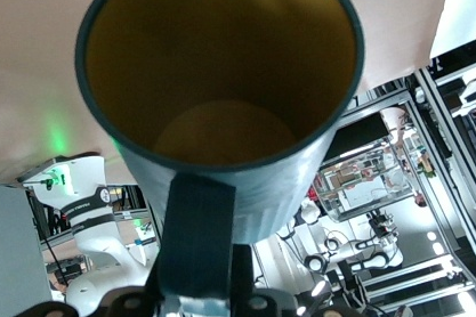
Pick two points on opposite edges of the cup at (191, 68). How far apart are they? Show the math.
Real size ~ 7.9 cm
Endpoints: (85, 18), (333, 135)
Size in pixels = sqrt((333 - 85)**2 + (135 - 18)**2) = 274 px
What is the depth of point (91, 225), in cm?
110.5
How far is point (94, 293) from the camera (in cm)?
100.6
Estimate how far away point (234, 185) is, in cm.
11.6
